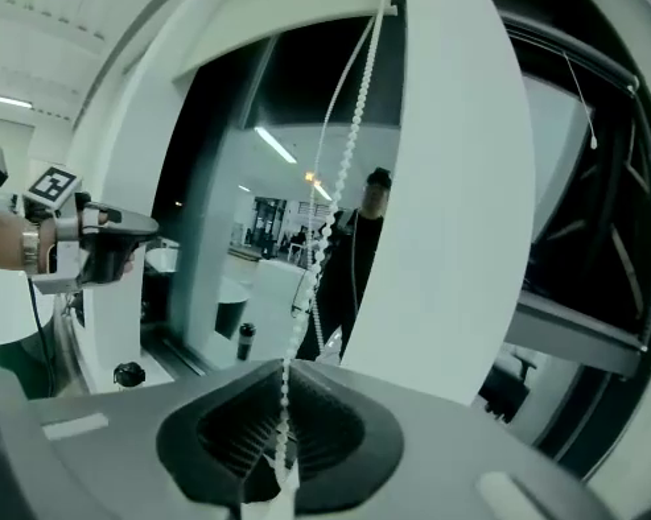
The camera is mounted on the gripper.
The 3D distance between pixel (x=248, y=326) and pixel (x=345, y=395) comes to 912 mm.
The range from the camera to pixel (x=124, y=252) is 192 mm.
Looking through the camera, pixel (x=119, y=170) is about 389 mm away.
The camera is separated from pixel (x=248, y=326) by 863 mm.
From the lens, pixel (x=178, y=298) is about 790 mm away.
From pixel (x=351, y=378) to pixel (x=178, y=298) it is 1015 mm.
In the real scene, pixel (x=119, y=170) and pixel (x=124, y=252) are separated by 488 mm, point to point.
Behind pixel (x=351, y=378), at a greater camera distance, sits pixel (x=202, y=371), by 562 mm.
